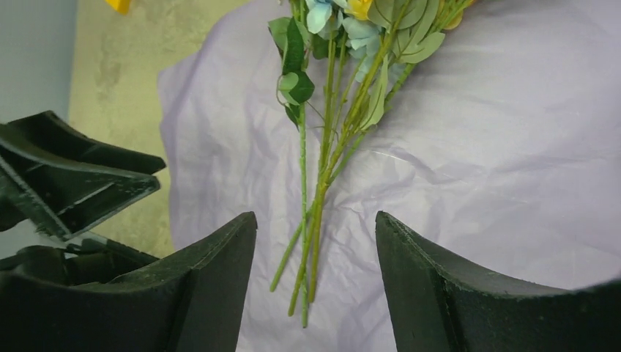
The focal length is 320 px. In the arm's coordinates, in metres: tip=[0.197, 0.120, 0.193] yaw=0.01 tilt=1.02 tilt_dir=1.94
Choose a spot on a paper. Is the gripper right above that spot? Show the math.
Paper: at (485, 161)
Spot straight below the gripper: (409, 225)
Offset right in the image ~ 0.068 m
Offset up in the image ~ 0.055 m
Image right, in the arm's axes = (cos(yaw), sin(yaw)) = (cos(0.01), sin(0.01)) = (1.000, 0.010)
Image up, in the arm's axes = (-sin(yaw), cos(yaw)) = (-0.010, 1.000)
Move = offset right * image right + offset up * image up = 0.068 * (1.000, 0.010) + 0.055 * (-0.010, 1.000) = (0.067, 0.056) m
Target = tip + move = (0.197, 0.120) + (0.067, 0.056) = (0.264, 0.176) m
Distance to move = sqrt(0.067**2 + 0.056**2) = 0.087 m
Lined up (within 0.02 m)? 0.087 >= 0.02, so no
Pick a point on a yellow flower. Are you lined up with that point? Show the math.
Yellow flower: at (361, 14)
Spot straight below the gripper: (409, 225)
Offset right in the image ~ -0.018 m
Offset up in the image ~ 0.183 m
Image right, in the arm's axes = (cos(yaw), sin(yaw)) = (cos(0.01), sin(0.01)) = (1.000, 0.010)
Image up, in the arm's axes = (-sin(yaw), cos(yaw)) = (-0.010, 1.000)
Move = offset right * image right + offset up * image up = -0.018 * (1.000, 0.010) + 0.183 * (-0.010, 1.000) = (-0.020, 0.183) m
Target = tip + move = (0.197, 0.120) + (-0.020, 0.183) = (0.177, 0.303) m
Distance to move = sqrt((-0.020)**2 + 0.183**2) = 0.184 m
Lined up (within 0.02 m)? 0.184 >= 0.02, so no
